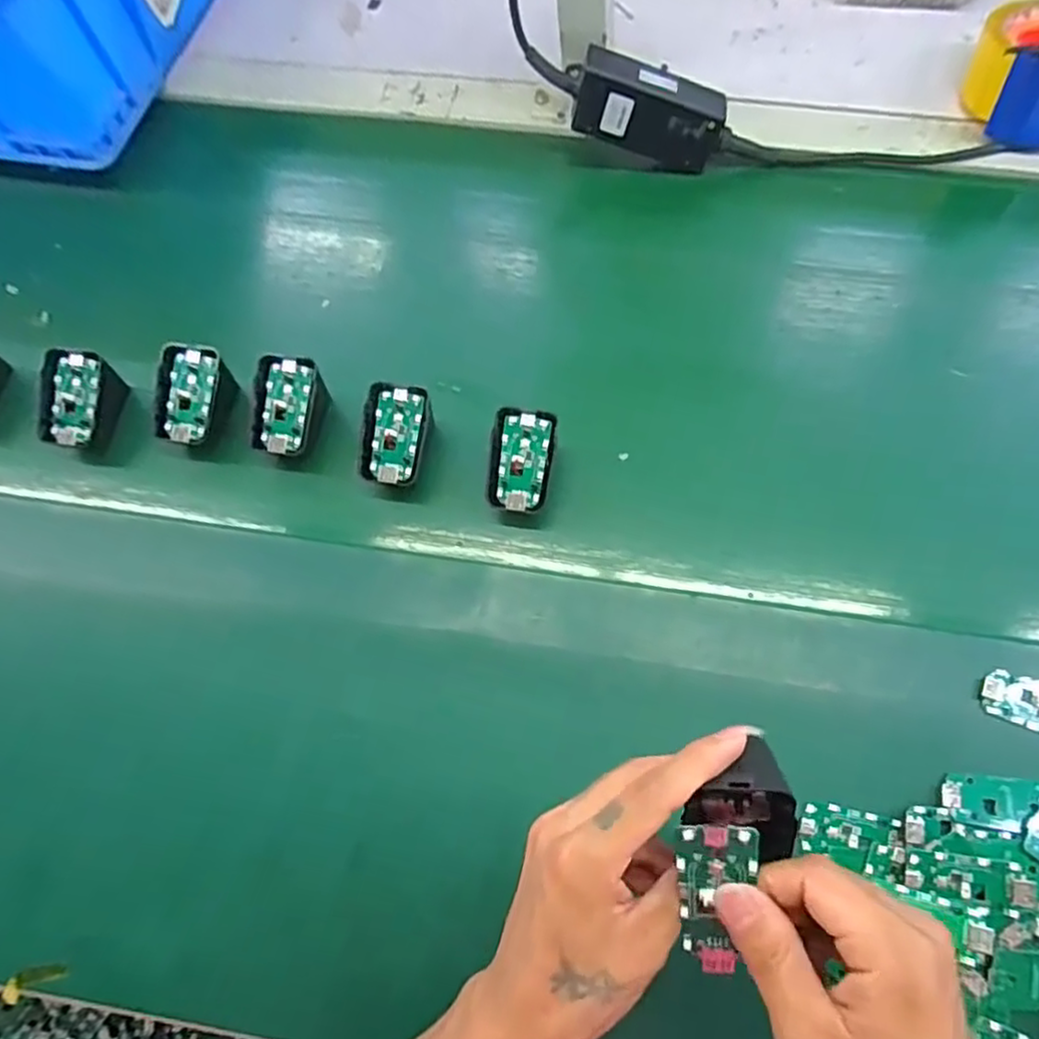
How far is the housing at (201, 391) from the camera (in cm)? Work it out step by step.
Edge pixels: (194, 346), (195, 451)
Real span: about 7.7 cm
Apparent span = sqrt((195 - 194)^2 + (451 - 346)^2) = 105 px
Focal length: about 670 px
Depth = focal length * real span / apparent span = 670 * 7.7 / 105 = 49.1 cm
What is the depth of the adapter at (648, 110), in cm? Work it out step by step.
Edge pixels: (577, 88), (720, 144)
Real span: about 12.2 cm
Apparent span = sqrt((720 - 577)^2 + (144 - 88)^2) = 154 px
Depth = focal length * real span / apparent span = 670 * 12.2 / 154 = 53.1 cm
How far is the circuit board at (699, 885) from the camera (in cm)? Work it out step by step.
Edge pixels: (717, 825), (714, 975)
Real span: about 6.0 cm
Apparent span = sqrt((717 - 714)^2 + (975 - 825)^2) = 150 px
Depth = focal length * real span / apparent span = 670 * 6.0 / 150 = 26.8 cm
